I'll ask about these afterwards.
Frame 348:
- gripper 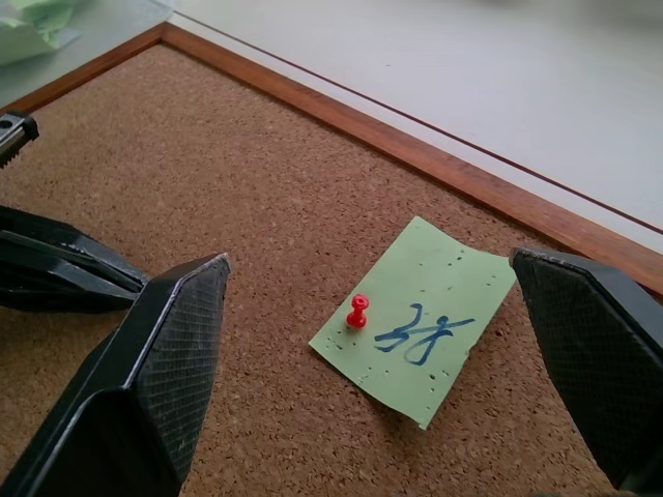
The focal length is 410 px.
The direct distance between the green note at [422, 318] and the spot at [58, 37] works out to 32.9cm.
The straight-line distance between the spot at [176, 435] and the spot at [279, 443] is 7.5cm.
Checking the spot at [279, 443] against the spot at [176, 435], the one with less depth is the spot at [176, 435].
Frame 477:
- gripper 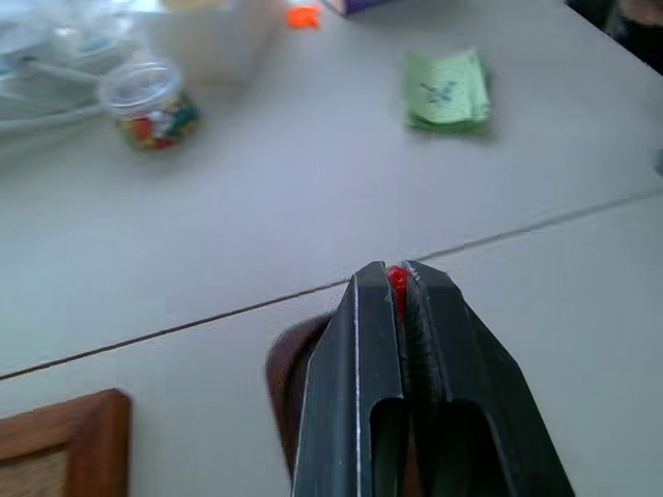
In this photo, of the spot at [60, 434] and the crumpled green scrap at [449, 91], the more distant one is the crumpled green scrap at [449, 91].
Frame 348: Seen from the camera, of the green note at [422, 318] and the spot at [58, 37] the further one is the spot at [58, 37].
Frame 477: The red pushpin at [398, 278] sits 8.8cm from the camera.
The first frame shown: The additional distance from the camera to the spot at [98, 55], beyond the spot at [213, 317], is 19.1cm.
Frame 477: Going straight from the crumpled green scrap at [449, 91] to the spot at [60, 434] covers 30.1cm.
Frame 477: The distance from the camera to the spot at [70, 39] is 32.6cm.
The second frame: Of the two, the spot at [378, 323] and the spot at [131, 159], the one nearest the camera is the spot at [378, 323].
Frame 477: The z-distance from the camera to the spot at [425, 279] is 7.9cm.
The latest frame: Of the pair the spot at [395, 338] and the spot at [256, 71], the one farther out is the spot at [256, 71].
